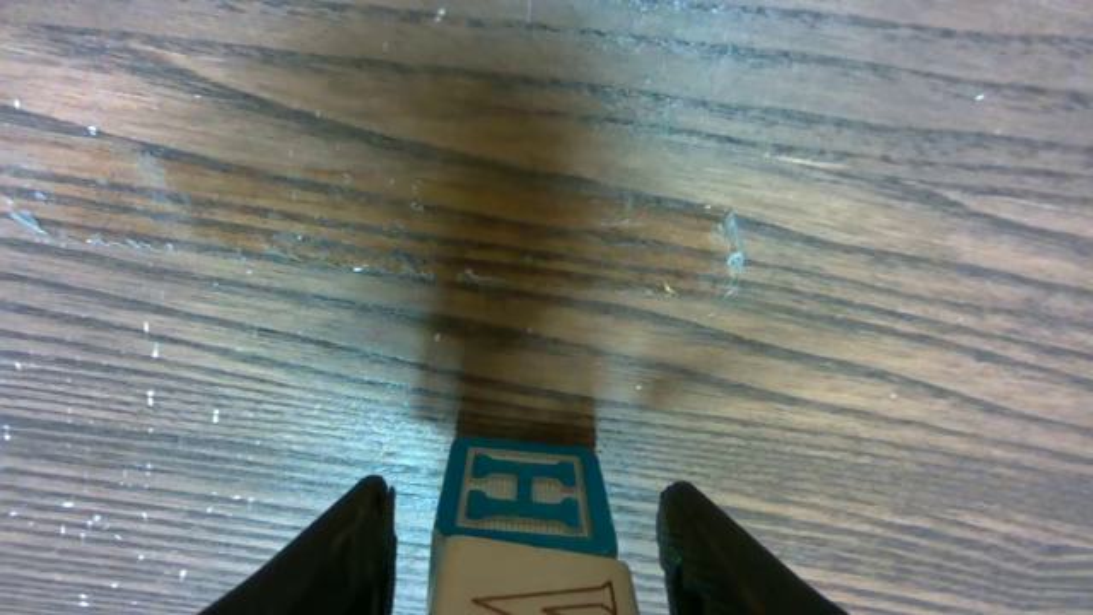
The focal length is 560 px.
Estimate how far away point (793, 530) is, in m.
0.12
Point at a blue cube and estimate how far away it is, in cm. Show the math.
Pixel: (521, 494)
Opposite edges: (444, 483), (607, 504)
Size in the image = sqrt((607 - 444)^2 + (504 - 483)^2) = 164 px
True size ≈ 2.9 cm
Distance = focal length * true size / size in the image = 560 * 2.9 / 164 = 9.9 cm
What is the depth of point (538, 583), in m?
0.08
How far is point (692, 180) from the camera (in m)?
0.10
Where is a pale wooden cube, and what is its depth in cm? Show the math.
Pixel: (499, 578)
Opposite edges: (432, 575), (629, 575)
Size in the image = 629 - 432 = 197 px
True size ≈ 2.9 cm
Distance = focal length * true size / size in the image = 560 * 2.9 / 197 = 8.2 cm
